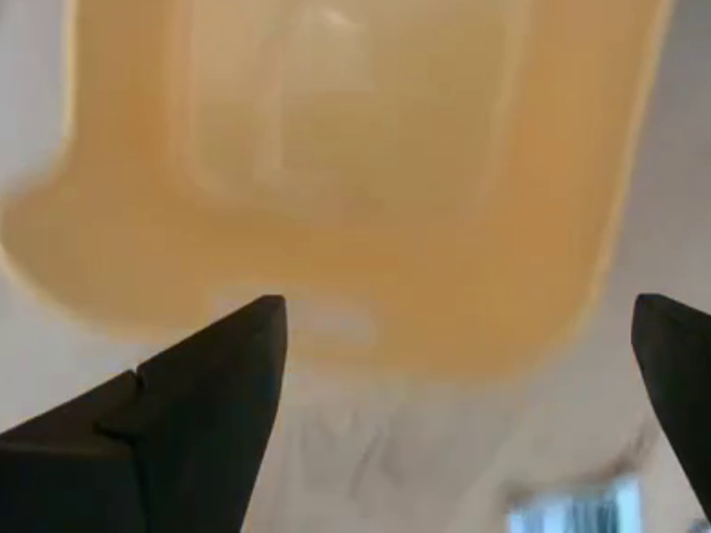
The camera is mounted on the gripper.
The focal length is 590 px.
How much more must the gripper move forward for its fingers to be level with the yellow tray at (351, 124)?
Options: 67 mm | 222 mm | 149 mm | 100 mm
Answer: 100 mm
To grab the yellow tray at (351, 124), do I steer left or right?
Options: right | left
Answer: left
